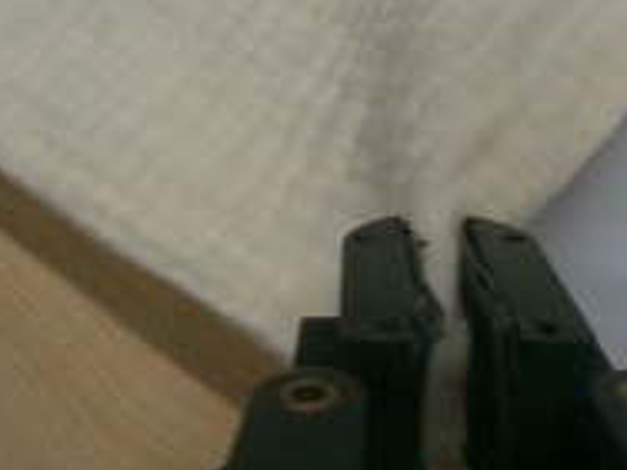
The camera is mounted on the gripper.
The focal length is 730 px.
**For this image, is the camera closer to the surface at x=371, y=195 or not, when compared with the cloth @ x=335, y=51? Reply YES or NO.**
YES.

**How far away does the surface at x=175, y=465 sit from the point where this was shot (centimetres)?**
About 14.1cm.

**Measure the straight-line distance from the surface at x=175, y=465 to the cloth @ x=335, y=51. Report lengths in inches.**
About 3.7in.

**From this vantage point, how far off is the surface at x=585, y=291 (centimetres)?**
About 13.9cm.

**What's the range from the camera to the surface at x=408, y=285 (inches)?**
About 3.5in.

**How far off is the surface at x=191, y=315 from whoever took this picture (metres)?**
About 0.152m.

